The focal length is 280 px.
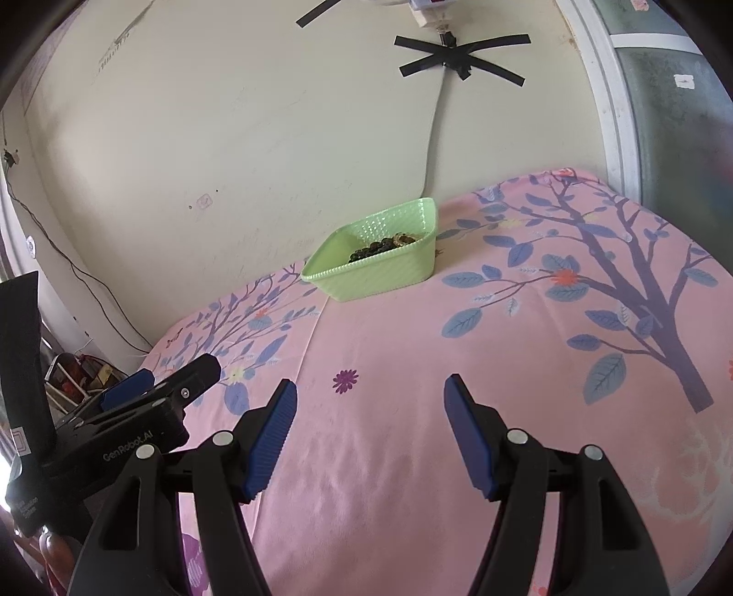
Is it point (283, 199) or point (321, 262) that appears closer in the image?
point (321, 262)

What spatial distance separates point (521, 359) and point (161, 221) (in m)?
0.679

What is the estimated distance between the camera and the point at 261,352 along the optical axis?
350 millimetres

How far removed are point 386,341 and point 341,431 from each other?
0.312ft

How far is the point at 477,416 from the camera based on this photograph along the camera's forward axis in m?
0.085

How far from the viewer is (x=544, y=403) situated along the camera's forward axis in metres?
0.150

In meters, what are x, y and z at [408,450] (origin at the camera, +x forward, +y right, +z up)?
(0.171, 0.027, -0.092)

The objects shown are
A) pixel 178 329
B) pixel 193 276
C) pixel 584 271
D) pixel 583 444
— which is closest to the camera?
pixel 583 444

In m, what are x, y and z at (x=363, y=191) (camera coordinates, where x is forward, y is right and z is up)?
(0.439, -0.007, 0.202)

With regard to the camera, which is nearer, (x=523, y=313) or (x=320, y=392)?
(x=523, y=313)

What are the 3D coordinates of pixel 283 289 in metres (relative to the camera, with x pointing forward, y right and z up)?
(0.488, -0.151, 0.043)

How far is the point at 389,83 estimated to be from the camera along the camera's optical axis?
0.318 metres

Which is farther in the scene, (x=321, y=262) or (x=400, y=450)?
(x=321, y=262)

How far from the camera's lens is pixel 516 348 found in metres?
0.192

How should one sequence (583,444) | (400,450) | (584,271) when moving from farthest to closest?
(584,271) > (400,450) > (583,444)

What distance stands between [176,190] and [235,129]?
0.613 ft

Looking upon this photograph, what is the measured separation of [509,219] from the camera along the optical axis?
34.3 centimetres

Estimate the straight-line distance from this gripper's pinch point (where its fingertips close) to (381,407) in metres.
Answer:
0.088

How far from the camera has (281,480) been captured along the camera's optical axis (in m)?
0.190

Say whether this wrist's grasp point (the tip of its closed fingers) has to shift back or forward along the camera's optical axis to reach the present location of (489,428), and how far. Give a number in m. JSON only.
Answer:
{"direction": "back", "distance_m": 0.050}

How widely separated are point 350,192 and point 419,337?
0.999 ft

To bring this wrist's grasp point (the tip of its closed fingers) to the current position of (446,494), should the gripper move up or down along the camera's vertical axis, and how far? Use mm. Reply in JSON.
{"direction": "down", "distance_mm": 71}

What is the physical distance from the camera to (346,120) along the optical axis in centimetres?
36.2

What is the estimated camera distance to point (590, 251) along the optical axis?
0.727 feet

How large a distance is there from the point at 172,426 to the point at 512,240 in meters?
0.357

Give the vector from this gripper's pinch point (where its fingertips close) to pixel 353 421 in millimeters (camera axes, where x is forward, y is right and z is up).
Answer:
(81, -12, -48)

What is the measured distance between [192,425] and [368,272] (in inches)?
11.60
